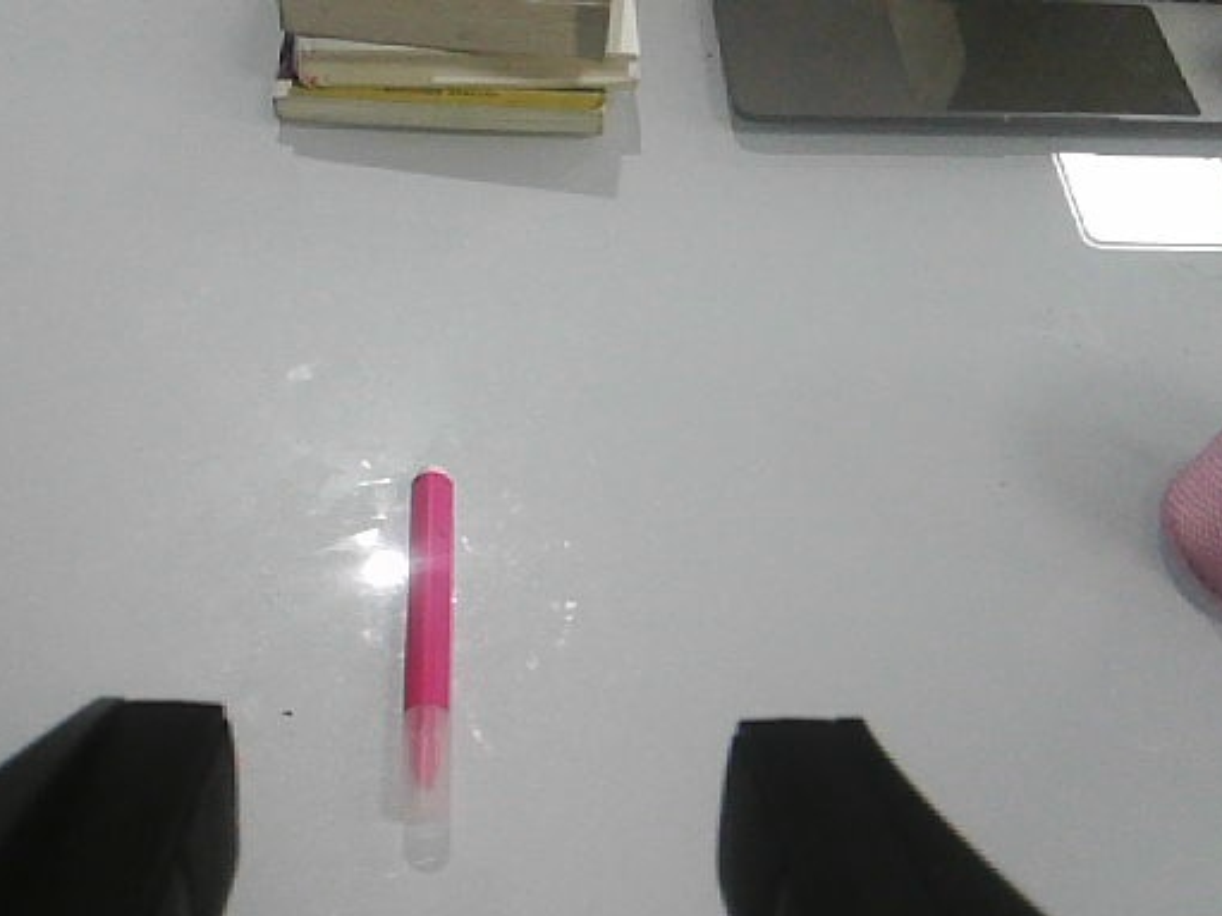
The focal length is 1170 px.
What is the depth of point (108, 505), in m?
0.437
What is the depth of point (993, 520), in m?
0.443
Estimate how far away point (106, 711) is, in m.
0.112
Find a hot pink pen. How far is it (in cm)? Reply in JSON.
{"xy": [431, 508], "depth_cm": 42.7}
